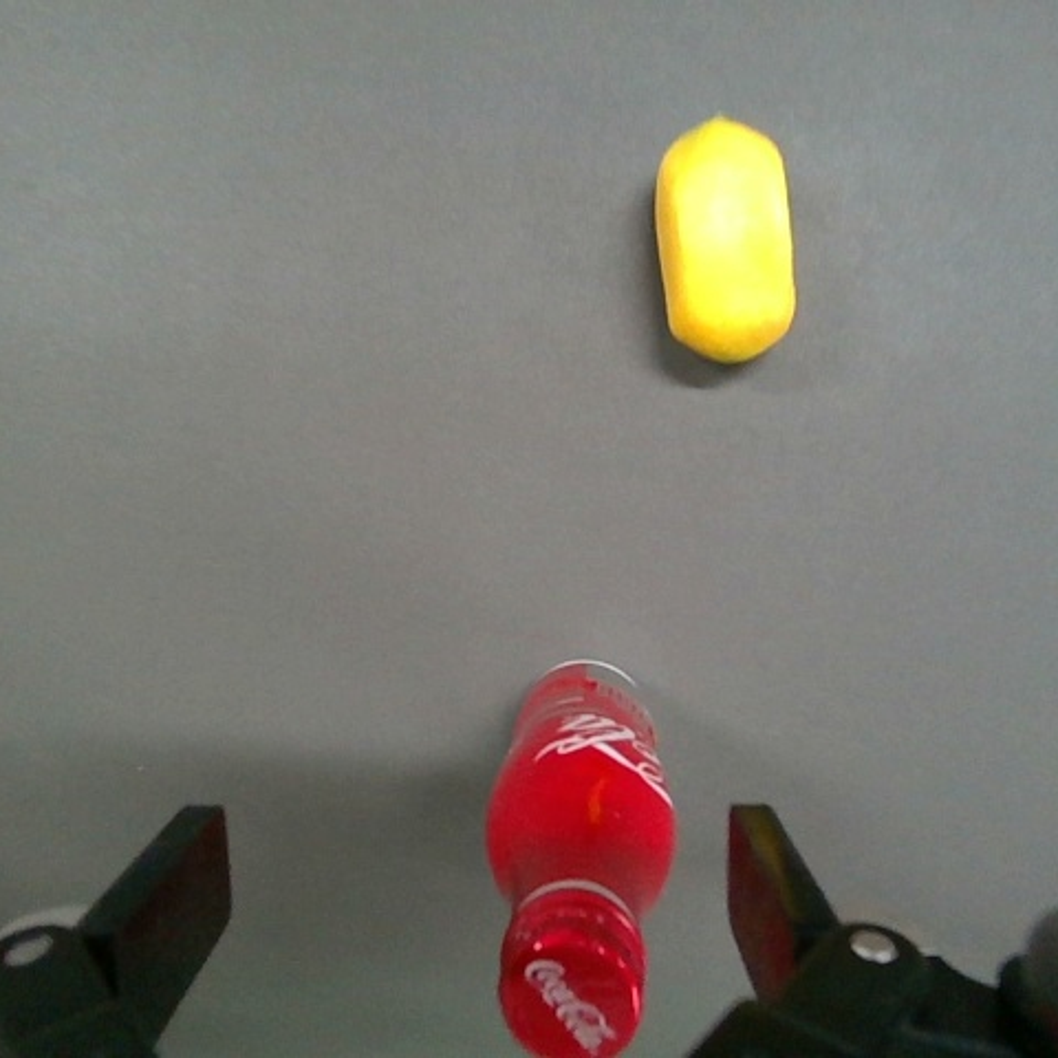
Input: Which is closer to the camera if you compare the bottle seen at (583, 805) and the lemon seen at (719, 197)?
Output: bottle
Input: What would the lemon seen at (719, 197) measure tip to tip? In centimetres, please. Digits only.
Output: 8.3
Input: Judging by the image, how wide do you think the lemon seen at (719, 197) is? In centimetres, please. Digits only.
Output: 4.4
